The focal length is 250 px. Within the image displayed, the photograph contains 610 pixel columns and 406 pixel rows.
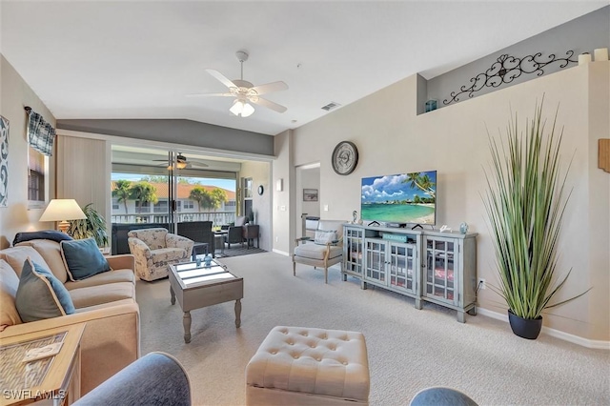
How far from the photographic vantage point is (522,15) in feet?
8.07

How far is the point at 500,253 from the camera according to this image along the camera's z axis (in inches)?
99.5

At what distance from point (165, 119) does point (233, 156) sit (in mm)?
1548

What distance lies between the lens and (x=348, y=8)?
7.32ft

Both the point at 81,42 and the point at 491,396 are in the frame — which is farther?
the point at 81,42

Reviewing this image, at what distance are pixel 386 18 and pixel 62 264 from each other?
3.96 m

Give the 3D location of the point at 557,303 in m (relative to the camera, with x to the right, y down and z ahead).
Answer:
(2.43, 0.97, 2.41)

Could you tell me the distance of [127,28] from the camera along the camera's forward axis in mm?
2207

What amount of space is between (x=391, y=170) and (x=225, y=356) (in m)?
3.27

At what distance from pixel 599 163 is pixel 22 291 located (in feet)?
14.4

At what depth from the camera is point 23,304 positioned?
1.39 meters

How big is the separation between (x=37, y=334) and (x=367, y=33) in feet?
11.1

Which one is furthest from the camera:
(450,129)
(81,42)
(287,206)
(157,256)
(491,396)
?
(287,206)

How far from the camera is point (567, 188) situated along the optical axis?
2.38 m

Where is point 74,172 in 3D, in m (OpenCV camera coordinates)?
(-3.82, -0.51, 4.15)

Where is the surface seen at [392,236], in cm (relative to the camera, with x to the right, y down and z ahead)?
(117, 45, 336)

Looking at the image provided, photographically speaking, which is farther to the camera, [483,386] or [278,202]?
[278,202]

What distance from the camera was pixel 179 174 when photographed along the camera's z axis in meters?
5.58

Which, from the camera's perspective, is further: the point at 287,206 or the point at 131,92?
the point at 287,206

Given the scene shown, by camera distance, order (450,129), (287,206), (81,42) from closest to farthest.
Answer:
(81,42)
(450,129)
(287,206)

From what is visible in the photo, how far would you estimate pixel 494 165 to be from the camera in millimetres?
2844

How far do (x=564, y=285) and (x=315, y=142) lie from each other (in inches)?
171

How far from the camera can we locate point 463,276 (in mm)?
2707
